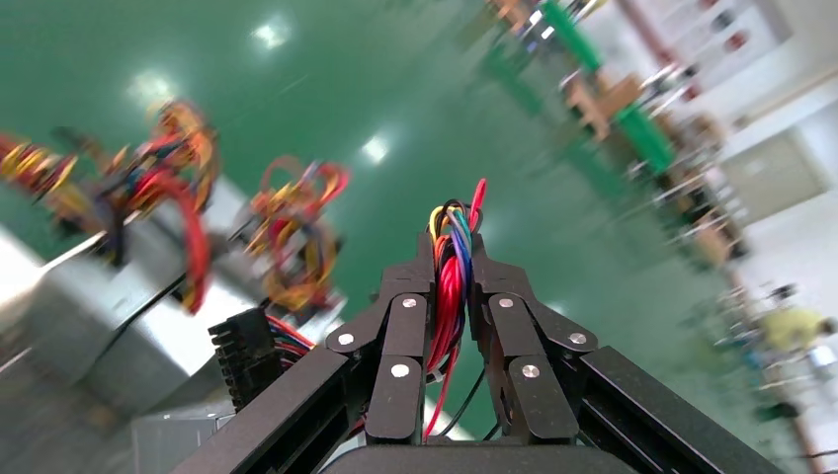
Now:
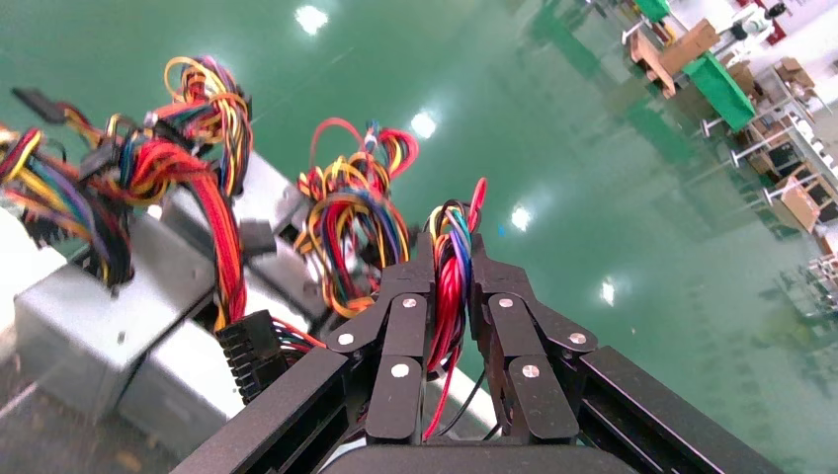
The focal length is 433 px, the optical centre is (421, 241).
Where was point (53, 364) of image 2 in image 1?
[51, 331]
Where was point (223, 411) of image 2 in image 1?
[188, 363]
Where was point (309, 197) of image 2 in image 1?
[259, 214]
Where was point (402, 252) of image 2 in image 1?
[329, 256]
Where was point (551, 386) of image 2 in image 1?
on the gripper
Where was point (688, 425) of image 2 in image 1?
on the gripper
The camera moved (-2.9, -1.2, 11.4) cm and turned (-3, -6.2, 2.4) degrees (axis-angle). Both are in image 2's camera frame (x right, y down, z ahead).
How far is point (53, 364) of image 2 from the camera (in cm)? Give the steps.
In image 1: (51, 331)
Lens distortion: small
With the camera's turn undone = (51, 331) rotated by (3, 6.2, -2.4) degrees = (132, 315)
Parallax in x = 132 - 53 = 79 px
Pixels from centre = 132 - 421 = -289 px
Depth = (focal length × move right - pixels from centre × move ahead) / parallax = (433 × (-2.9) - (-289) × 11.4) / 79 = (-1255.7 - (-3294.6)) / 79 = 2038.9 / 79 = 25.8 cm
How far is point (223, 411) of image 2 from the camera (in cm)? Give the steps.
In image 1: (188, 363)
Lens distortion: small
With the camera's turn undone = (188, 363) rotated by (3, 6.2, -2.4) degrees = (252, 342)
Parallax in y = 342 - 411 = -69 px
Pixels from centre = 342 - 241 = 101 px
Depth = (focal length × move down - pixels from centre × move ahead) / parallax = (433 × (-1.2) - 101 × 11.4) / (-69) = (-519.6 - 1151.4) / (-69) = -1671 / (-69) = 24.2 cm
